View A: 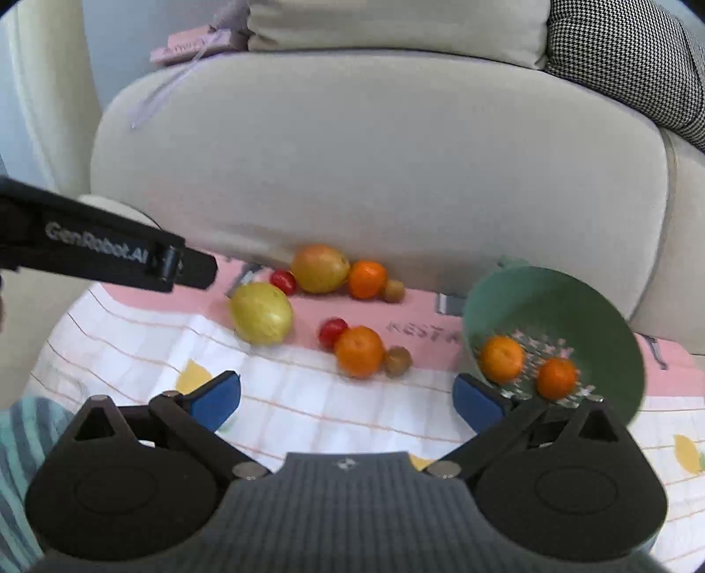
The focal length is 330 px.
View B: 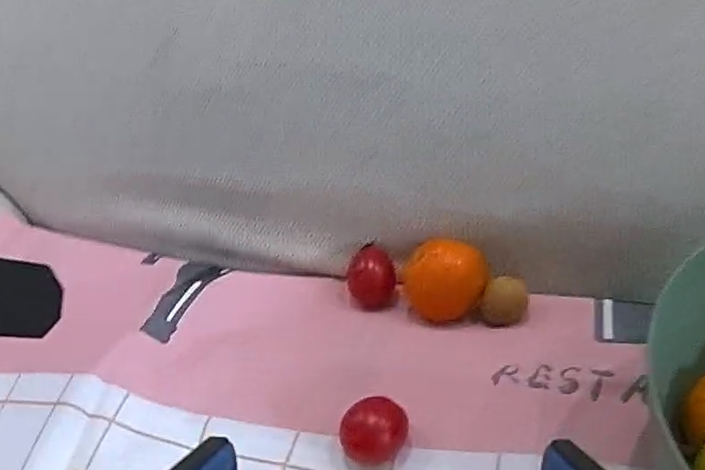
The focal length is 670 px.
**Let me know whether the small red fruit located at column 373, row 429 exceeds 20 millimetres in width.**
Yep.

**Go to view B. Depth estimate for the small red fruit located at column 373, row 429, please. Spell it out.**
Two hundred eighty-six millimetres.

